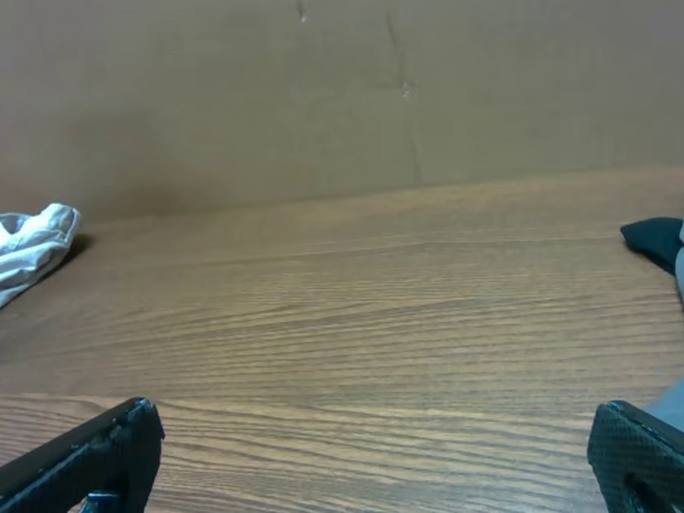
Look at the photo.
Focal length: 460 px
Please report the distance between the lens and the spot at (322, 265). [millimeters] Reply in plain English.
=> The distance from the camera to the spot at (322, 265) is 511 millimeters.
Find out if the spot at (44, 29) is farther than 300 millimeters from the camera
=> yes
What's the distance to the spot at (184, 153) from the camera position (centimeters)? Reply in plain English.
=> Along the camera's viewing axis, the spot at (184, 153) is 69.3 centimeters out.
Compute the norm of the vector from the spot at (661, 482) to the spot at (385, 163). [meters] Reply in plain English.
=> The distance separating the spot at (661, 482) and the spot at (385, 163) is roughly 0.575 meters.
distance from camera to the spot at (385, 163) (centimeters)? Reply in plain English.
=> In camera coordinates, the spot at (385, 163) has a depth of 62.1 centimeters.
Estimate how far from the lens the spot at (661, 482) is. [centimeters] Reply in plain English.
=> The depth of the spot at (661, 482) is 7.0 centimeters.
